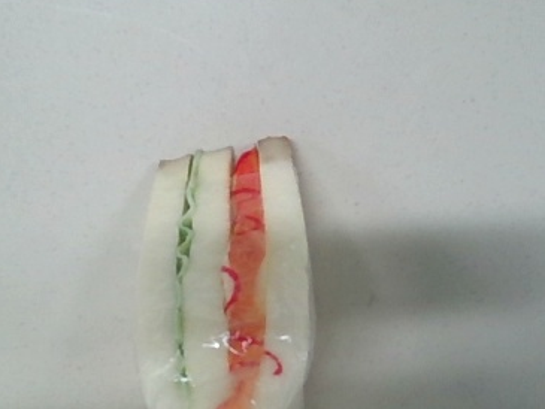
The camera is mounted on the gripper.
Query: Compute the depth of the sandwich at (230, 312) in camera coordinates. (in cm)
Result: The depth is 15.3 cm.
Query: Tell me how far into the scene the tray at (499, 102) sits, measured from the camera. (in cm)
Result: About 20.3 cm from the camera.
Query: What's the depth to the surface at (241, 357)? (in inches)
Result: 5.7 in.
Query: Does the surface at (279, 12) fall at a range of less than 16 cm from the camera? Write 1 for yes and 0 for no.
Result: 0
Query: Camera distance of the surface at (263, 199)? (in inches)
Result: Looks like 7.1 in.
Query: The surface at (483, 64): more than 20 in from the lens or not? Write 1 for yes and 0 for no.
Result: 0
